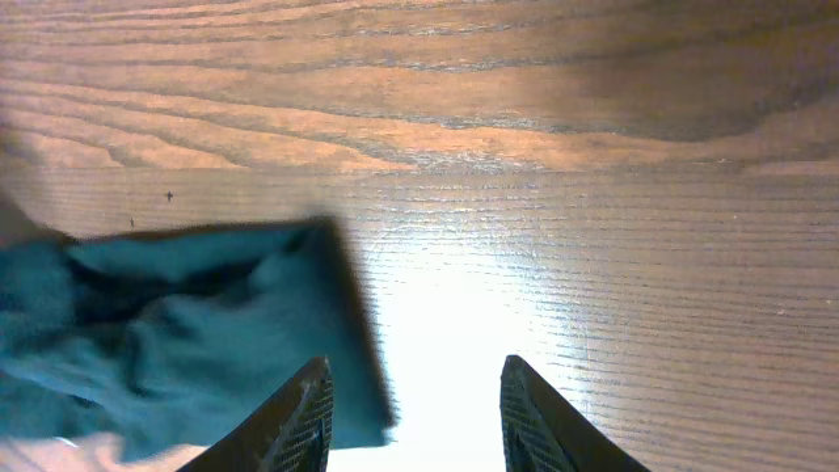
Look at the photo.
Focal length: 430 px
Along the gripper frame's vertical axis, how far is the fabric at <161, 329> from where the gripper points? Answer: It's 0.093 m down.
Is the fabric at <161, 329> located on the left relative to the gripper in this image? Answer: yes
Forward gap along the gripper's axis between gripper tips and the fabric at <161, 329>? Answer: Estimated 0.142 m.
